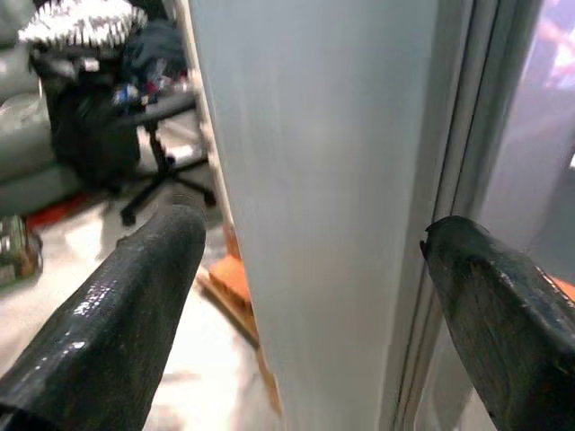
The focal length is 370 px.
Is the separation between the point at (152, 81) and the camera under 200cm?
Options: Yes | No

Yes

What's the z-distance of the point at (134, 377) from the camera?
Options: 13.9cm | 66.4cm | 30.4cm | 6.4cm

6.4cm

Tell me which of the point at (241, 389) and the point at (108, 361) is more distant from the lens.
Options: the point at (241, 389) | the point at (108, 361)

the point at (241, 389)

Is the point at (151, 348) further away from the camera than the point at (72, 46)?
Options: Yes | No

No

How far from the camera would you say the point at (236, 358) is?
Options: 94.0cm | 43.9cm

94.0cm

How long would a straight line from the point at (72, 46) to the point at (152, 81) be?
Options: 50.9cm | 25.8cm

25.8cm

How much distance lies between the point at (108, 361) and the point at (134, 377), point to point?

1.0cm

